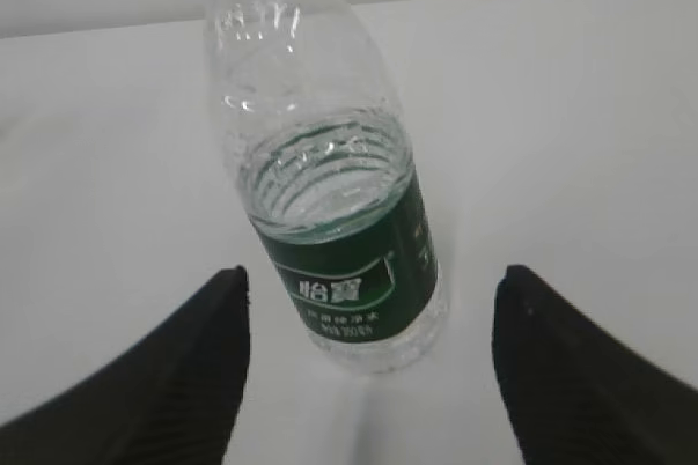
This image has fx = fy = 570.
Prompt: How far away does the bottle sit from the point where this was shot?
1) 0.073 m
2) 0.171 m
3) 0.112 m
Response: 2) 0.171 m

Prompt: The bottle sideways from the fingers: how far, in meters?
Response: Left: 0.018 m.

